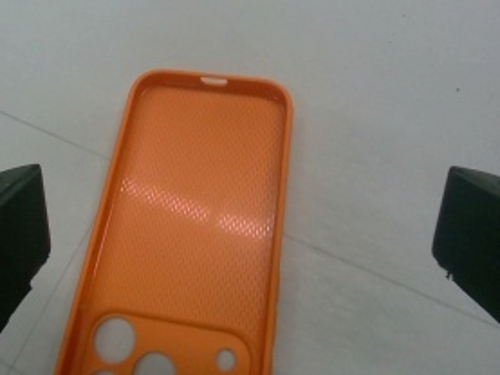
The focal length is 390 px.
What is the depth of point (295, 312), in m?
0.15
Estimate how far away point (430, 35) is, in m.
0.19
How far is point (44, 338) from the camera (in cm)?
15.6
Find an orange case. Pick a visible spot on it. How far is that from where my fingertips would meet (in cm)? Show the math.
Where the fingertips would meet: pixel (234, 188), depth ~ 11.2 cm
Orange case: pixel (181, 265), depth ~ 16.2 cm
Ahead = object depth - fingertip depth = 16.2 - 11.2 = 5.0 cm
Right of the fingertips ~ -1.8 cm
Down from the fingertips ~ 3.6 cm
Total distance = sqrt(ahead**2 + right**2 + down**2) = sqrt(5.0**2 + (-1.8)**2 + 3.6**2) = 6.4 cm
